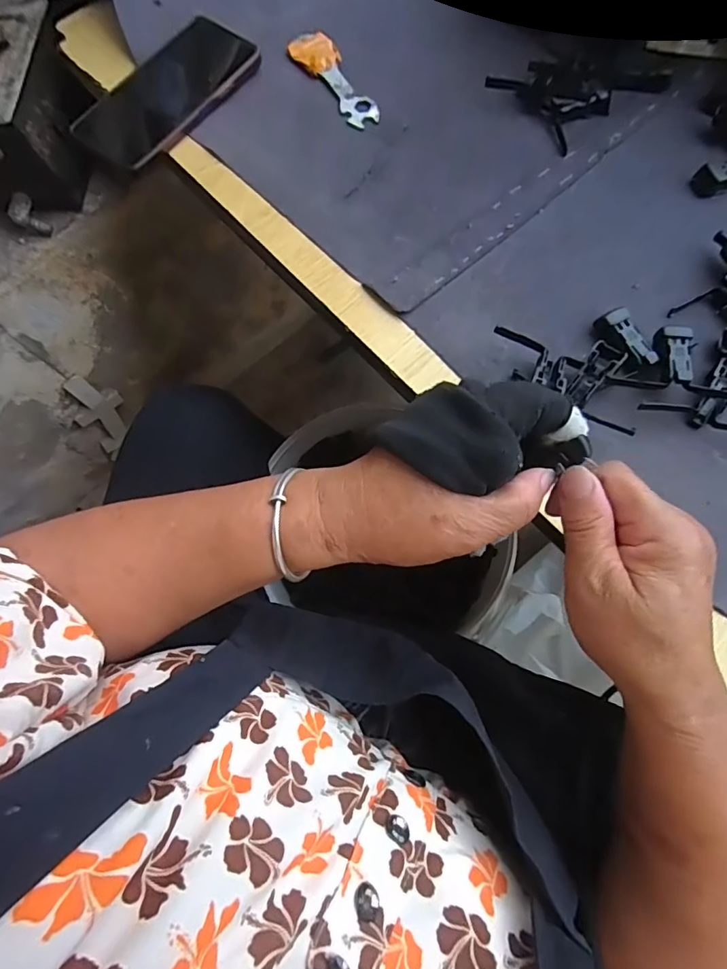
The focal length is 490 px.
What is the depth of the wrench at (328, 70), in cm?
42.2
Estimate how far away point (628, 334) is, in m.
0.326
